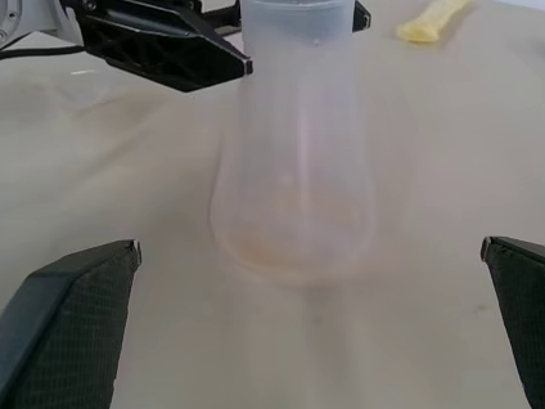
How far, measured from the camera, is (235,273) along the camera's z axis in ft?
0.83

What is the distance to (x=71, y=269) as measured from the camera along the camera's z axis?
77 mm

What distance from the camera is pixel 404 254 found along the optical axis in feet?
0.87

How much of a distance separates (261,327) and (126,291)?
0.14 meters

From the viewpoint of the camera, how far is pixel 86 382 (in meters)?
0.07

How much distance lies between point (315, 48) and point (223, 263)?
0.378 ft

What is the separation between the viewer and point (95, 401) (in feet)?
0.25

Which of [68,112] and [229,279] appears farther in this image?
[68,112]

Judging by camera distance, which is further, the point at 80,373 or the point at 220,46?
the point at 220,46

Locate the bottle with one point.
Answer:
(293, 111)

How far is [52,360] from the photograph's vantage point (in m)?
0.06

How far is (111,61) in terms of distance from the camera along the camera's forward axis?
0.22 metres

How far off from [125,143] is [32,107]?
0.10 m

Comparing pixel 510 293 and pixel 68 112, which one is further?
pixel 68 112

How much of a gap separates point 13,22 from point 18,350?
0.26m

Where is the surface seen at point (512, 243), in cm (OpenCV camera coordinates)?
(4.4, 0.7, 9.2)

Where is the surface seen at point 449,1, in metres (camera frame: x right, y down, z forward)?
(0.227, -0.260, 0.651)

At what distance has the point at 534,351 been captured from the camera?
8.0 centimetres
